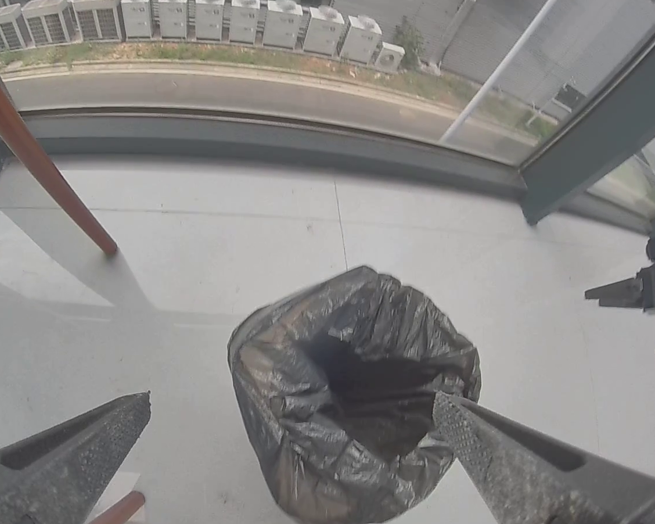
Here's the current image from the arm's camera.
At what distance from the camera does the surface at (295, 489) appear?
8.8 inches
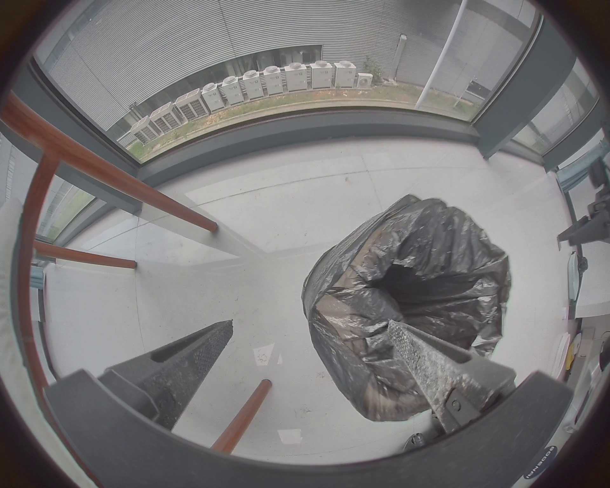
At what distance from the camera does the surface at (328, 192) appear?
16.9 inches
